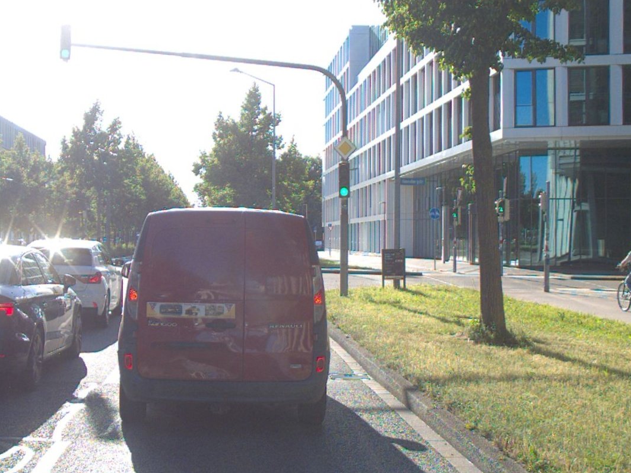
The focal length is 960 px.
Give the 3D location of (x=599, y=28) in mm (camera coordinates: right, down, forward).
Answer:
(14402, -10102, 49927)

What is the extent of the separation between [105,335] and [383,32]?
6.41 meters

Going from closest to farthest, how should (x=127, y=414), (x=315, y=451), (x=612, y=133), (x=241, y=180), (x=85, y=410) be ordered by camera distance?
(x=315, y=451) < (x=127, y=414) < (x=85, y=410) < (x=612, y=133) < (x=241, y=180)

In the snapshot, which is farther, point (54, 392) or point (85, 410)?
point (54, 392)

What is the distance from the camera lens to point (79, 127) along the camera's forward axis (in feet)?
230

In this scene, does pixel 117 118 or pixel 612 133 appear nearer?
pixel 612 133

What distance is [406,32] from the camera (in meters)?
14.3

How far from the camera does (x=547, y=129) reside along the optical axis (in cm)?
5004

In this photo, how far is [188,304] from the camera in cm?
751

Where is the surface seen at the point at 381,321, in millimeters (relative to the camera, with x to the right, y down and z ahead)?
(1098, 1365, 16150)

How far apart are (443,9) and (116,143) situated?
55.9 metres

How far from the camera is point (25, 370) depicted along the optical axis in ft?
30.1

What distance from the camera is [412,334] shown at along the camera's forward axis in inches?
564

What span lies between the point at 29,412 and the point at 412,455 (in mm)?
3446

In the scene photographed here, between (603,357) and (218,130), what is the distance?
5819 centimetres

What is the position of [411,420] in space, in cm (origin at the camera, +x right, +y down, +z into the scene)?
(84, 155, 855)

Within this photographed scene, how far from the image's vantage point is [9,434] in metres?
7.38

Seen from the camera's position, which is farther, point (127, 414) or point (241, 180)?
point (241, 180)

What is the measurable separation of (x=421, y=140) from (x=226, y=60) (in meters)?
49.2

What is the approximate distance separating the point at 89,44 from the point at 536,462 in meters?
19.0

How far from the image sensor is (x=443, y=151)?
6373cm

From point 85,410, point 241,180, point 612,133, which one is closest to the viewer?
point 85,410

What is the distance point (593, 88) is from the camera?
50068 millimetres
